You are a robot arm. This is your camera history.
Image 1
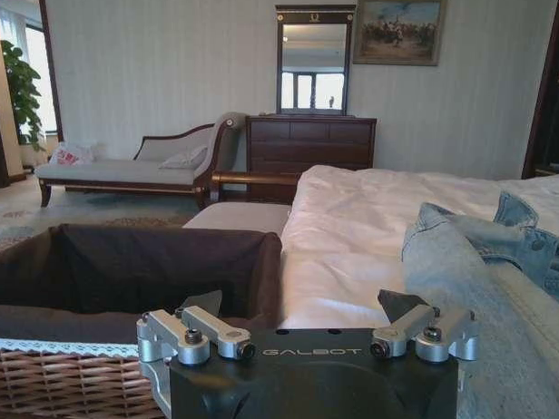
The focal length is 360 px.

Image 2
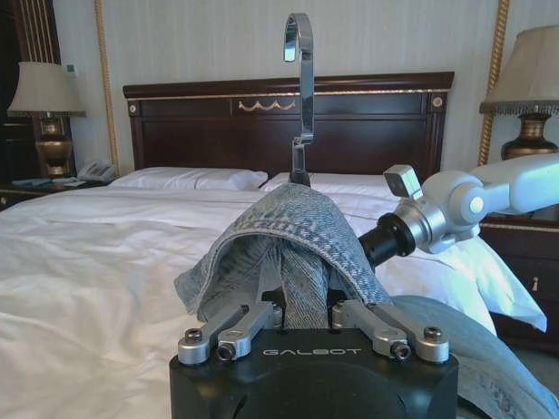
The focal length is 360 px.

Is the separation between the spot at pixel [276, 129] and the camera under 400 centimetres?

yes

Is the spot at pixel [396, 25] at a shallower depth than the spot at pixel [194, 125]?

yes

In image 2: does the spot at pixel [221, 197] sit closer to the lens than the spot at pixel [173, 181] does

yes

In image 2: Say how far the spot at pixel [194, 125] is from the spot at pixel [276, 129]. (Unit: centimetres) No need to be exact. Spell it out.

fifty-four centimetres

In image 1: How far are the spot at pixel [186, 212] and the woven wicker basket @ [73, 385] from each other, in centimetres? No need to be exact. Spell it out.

two hundred ninety-two centimetres

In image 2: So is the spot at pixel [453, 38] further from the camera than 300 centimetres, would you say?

no

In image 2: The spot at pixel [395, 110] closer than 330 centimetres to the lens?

yes

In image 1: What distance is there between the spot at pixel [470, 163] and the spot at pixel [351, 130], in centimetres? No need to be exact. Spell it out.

one hundred forty-one centimetres

